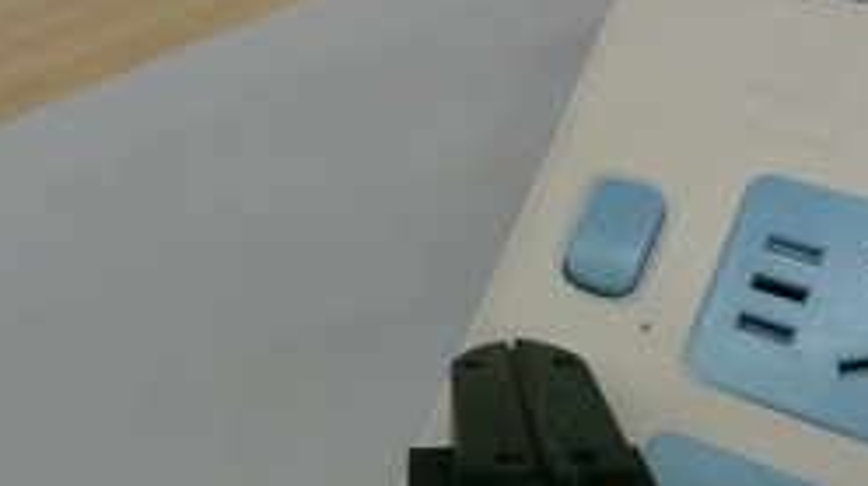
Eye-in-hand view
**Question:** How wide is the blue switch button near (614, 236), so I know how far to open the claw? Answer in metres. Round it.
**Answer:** 0.01 m

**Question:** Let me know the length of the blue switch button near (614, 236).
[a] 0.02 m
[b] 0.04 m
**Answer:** [a]

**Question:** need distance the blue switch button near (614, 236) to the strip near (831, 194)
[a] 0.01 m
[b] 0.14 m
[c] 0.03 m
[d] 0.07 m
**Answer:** [c]

